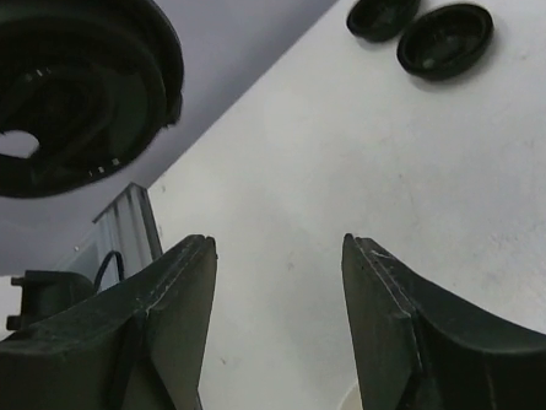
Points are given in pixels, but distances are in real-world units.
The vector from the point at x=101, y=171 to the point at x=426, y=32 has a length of 15.7 inches.
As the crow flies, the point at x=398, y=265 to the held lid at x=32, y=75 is 4.7 inches.
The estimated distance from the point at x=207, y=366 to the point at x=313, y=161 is 8.9 inches.
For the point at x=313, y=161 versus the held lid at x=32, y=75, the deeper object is the point at x=313, y=161.
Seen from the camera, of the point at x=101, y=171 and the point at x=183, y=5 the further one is the point at x=183, y=5.
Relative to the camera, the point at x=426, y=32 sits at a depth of 18.5 inches.
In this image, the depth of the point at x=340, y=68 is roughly 21.8 inches.
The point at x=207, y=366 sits 18.3 inches from the camera.
